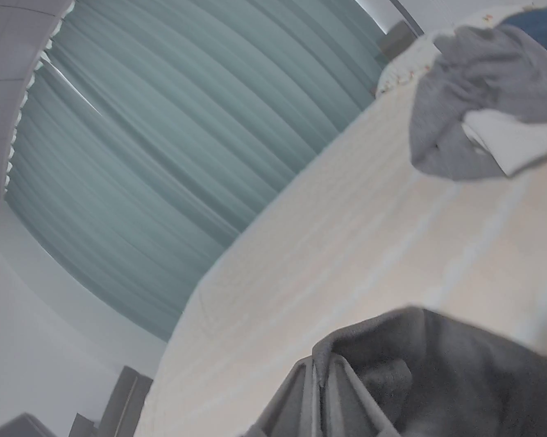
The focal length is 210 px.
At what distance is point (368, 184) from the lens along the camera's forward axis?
37.5cm

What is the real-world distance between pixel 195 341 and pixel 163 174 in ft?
4.00

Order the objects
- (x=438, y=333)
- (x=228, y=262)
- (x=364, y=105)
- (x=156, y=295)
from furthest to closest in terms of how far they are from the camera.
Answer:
(x=156, y=295)
(x=364, y=105)
(x=228, y=262)
(x=438, y=333)

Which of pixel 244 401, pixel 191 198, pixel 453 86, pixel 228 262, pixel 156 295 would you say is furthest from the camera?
pixel 156 295

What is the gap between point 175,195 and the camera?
1496 millimetres

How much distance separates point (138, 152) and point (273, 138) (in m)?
0.95

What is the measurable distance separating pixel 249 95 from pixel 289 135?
0.35m

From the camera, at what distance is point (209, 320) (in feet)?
1.98

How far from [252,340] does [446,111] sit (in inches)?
17.49

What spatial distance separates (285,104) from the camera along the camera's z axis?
126.3 cm

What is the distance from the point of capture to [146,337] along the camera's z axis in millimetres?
1953

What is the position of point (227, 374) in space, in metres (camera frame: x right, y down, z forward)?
(-0.092, 0.265, 0.313)

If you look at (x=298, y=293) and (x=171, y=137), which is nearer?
(x=298, y=293)

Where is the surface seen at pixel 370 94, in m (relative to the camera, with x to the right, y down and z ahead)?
(0.612, -0.860, 1.241)

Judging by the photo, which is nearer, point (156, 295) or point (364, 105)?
point (364, 105)

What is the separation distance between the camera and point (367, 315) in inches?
7.16

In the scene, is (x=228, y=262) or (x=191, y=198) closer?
(x=228, y=262)

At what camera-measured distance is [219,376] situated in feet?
1.08

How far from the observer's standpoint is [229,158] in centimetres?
139.8

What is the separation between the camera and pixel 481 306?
97 millimetres

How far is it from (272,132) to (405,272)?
130.3cm

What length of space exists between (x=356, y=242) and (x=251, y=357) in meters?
0.24

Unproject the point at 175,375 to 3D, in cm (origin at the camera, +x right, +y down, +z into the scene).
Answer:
(-33.1, 46.9, 53.9)
